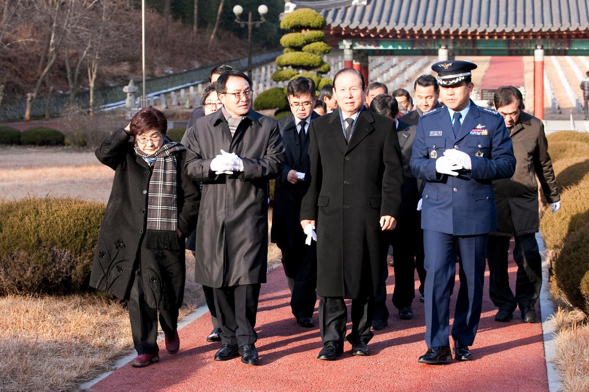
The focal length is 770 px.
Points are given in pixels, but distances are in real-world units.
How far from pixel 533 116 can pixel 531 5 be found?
1491cm

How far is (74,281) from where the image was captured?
6.36 m

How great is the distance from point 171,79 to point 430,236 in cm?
4857

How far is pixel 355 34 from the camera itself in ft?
62.5

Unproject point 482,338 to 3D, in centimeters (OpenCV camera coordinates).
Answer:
(135, 103, 557)

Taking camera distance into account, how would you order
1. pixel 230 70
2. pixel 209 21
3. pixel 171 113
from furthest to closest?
pixel 209 21 > pixel 171 113 > pixel 230 70

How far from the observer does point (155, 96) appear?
46.2 m

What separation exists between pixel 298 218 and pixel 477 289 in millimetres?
1555

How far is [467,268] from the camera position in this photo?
495 cm

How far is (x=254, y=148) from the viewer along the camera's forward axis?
5.09m

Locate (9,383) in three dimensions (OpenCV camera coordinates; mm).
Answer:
(-1621, 1068, 4383)

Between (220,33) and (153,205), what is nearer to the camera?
(153,205)

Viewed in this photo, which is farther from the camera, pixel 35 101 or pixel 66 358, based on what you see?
pixel 35 101

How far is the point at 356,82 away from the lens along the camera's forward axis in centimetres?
508

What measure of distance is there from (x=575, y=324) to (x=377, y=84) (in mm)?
2858

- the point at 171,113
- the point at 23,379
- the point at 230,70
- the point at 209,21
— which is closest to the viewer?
the point at 23,379

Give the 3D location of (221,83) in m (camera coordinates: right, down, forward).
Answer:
(-0.49, -0.75, 5.12)

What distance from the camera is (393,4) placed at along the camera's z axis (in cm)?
1994

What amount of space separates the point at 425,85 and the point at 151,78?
46.0 meters

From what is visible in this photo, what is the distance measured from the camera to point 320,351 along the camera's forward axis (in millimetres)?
5215

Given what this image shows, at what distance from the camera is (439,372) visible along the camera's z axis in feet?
15.5

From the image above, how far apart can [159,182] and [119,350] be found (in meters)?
1.20

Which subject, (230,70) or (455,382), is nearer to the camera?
(455,382)
